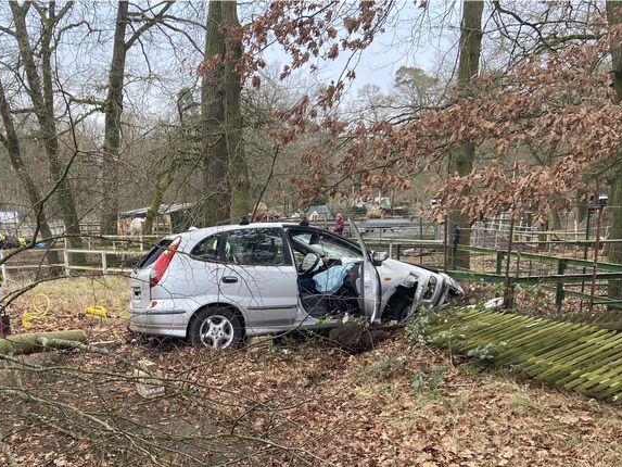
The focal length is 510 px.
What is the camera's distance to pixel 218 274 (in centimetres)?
601

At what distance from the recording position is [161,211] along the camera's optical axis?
9973 millimetres

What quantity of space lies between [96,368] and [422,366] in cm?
322

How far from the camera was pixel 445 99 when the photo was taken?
7624 mm

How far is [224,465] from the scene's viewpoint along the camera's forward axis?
321 cm

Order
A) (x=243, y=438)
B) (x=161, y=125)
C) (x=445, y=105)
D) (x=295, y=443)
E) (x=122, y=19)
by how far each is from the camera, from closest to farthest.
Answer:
1. (x=243, y=438)
2. (x=295, y=443)
3. (x=445, y=105)
4. (x=161, y=125)
5. (x=122, y=19)

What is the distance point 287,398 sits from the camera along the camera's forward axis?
4.61 meters

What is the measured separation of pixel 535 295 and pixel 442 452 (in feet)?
14.6

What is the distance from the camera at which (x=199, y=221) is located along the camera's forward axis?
31.3 feet

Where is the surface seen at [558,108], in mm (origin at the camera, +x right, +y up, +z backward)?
(2643, 1339, -5360)

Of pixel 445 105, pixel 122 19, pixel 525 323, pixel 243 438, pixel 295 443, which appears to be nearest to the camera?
pixel 243 438

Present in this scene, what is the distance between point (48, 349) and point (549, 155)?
5.35 metres

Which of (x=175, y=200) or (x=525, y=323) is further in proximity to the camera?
(x=175, y=200)

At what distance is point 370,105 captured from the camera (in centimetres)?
696

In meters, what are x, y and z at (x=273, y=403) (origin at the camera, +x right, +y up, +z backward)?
(-0.32, -1.42, -4.26)

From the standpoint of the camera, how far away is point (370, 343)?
610 cm

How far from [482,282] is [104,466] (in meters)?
6.82

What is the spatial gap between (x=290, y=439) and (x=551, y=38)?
792 cm

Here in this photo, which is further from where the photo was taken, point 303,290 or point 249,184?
point 249,184

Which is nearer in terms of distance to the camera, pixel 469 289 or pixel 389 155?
pixel 389 155

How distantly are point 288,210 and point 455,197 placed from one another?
183 inches

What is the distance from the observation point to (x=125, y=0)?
13.3 metres

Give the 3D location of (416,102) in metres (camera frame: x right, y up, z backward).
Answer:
(1.73, 2.14, -8.28)
